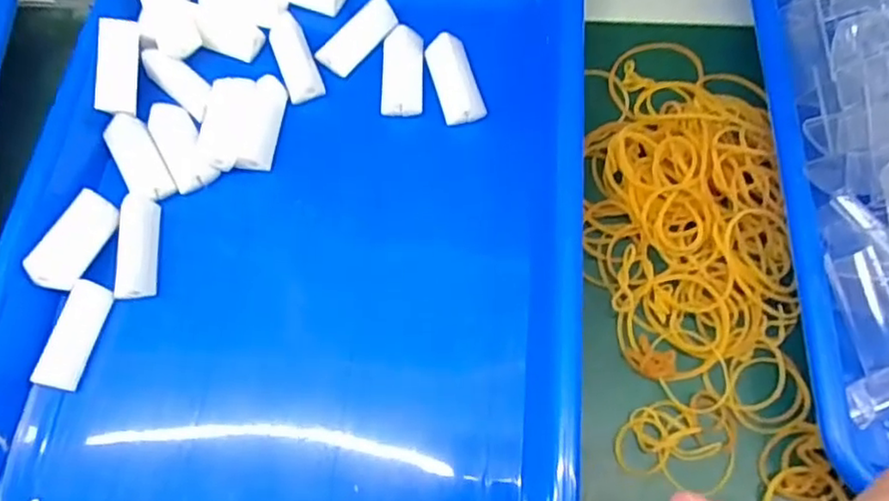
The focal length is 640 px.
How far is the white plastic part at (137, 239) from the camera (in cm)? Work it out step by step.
Edge pixels: (142, 195), (134, 299)
True size ≈ 4.8 cm
Apparent size = √((142 - 134)² + (299 - 195)²) = 104 px
Distance from the camera = focal length × true size / apparent size = 640 × 4.8 / 104 = 29.5 cm
